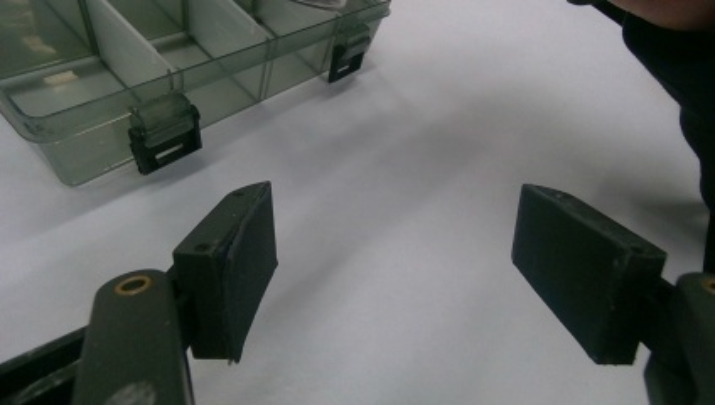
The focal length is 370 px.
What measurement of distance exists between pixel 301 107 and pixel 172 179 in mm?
81

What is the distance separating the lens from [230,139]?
18.0cm

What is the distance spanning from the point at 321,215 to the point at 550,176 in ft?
0.56

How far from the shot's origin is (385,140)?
21.6 cm

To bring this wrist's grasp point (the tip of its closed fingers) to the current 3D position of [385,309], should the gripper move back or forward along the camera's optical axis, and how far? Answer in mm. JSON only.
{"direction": "forward", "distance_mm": 49}

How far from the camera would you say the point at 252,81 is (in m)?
0.18

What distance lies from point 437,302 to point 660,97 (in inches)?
14.98

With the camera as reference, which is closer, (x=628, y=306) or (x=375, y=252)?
(x=628, y=306)

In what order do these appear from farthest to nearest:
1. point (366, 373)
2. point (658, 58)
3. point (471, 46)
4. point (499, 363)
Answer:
point (471, 46) > point (658, 58) > point (499, 363) > point (366, 373)

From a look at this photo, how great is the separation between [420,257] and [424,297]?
2.0 cm

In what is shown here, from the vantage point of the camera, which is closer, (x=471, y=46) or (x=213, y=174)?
(x=213, y=174)

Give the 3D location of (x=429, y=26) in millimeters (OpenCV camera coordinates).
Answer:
(60, -148, 305)

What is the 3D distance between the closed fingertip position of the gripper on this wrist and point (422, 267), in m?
0.08

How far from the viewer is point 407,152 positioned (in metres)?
0.22

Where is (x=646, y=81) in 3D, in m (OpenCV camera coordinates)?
(0.309, -0.129, 0.388)

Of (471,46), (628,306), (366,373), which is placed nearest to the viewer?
(628,306)

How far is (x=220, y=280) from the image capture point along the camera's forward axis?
0.06 meters

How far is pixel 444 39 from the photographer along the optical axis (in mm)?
300

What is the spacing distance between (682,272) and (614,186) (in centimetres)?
7.0

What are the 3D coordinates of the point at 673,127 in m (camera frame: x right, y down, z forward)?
(0.307, -0.073, 0.352)

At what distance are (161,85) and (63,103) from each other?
63 mm

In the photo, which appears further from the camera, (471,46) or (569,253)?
(471,46)

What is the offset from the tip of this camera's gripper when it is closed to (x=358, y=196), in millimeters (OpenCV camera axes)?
(-9, -5, 76)

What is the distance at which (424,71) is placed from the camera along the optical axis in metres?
0.27

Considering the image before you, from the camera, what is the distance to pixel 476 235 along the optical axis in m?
0.20

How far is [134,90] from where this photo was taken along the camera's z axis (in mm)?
128

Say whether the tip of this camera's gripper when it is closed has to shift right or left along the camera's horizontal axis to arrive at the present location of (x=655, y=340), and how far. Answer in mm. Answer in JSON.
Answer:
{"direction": "right", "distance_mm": 48}
